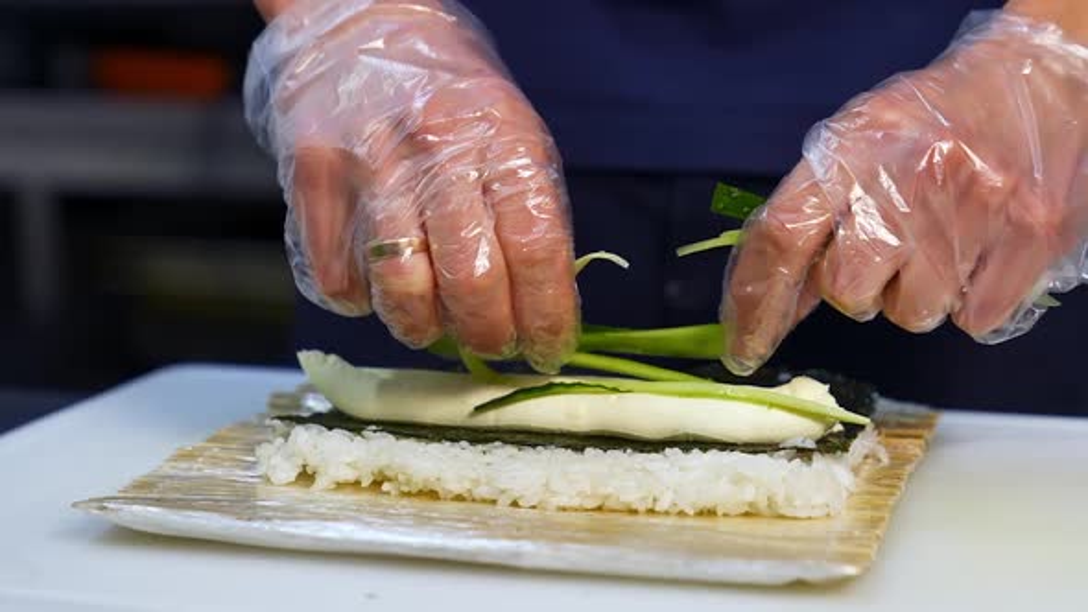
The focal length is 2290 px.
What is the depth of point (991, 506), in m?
0.753
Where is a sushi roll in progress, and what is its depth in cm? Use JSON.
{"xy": [567, 447], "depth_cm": 74.9}
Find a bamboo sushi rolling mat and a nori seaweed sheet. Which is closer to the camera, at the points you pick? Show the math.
Bamboo sushi rolling mat: pixel (511, 535), depth ≈ 68.3 cm
Nori seaweed sheet: pixel (574, 441), depth ≈ 75.7 cm
Compare the depths: 68.3 < 75.7
Answer: bamboo sushi rolling mat
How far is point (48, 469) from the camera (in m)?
0.793
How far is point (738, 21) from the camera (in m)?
0.903
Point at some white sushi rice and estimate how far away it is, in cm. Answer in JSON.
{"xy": [572, 476], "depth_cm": 71.7}
